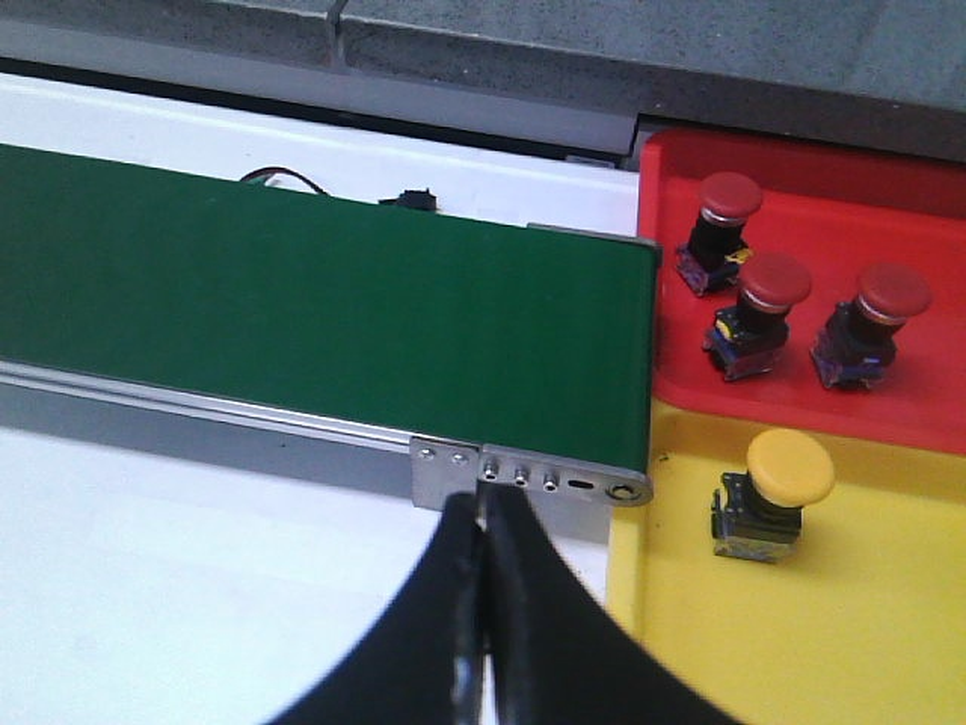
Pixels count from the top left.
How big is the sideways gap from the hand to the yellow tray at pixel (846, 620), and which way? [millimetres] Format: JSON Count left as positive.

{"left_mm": -176}

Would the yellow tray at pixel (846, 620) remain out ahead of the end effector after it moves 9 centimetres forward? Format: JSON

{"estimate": true}

